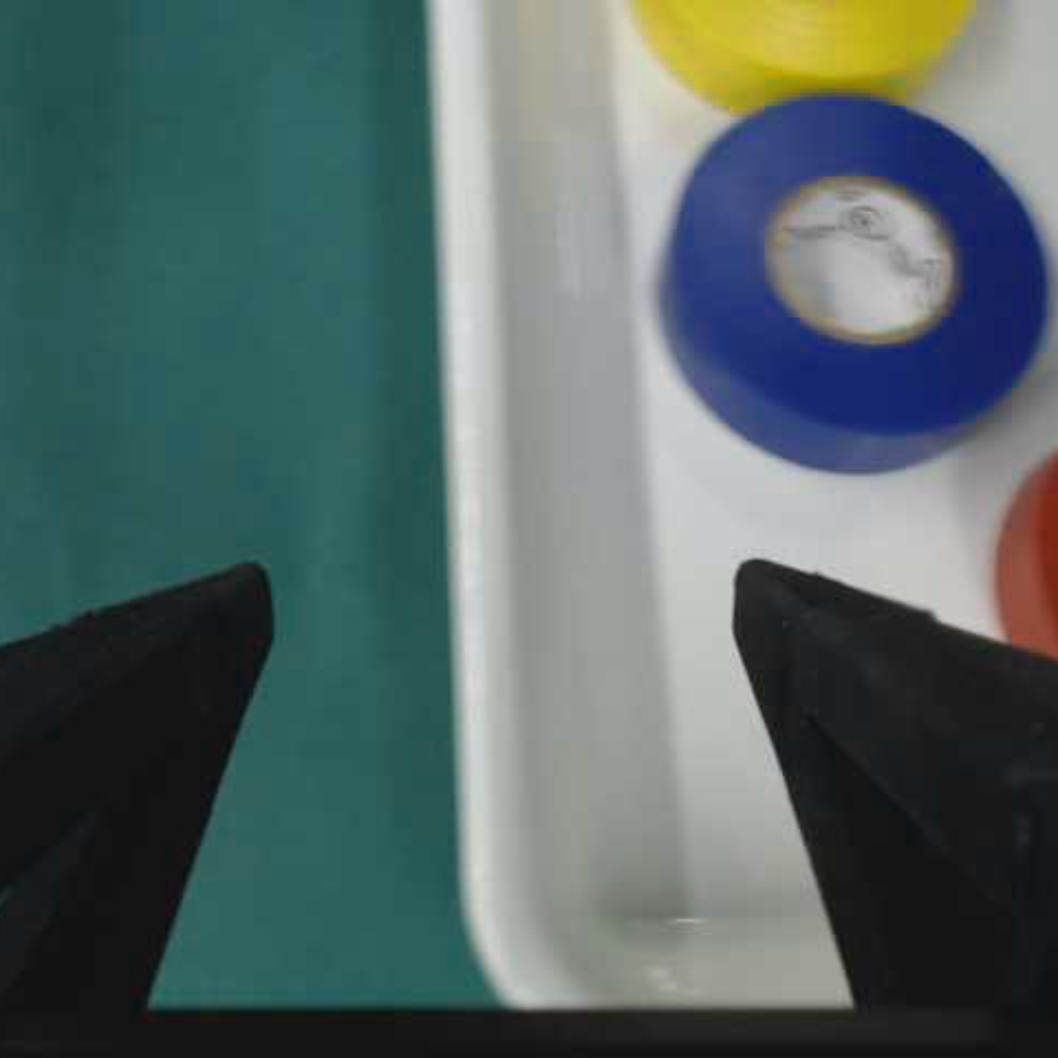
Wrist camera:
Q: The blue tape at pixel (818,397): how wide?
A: approx. 72mm
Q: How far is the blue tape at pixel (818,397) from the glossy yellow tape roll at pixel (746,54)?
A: approx. 77mm
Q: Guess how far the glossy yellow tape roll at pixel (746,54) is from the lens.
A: approx. 287mm
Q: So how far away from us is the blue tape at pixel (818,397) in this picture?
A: approx. 261mm
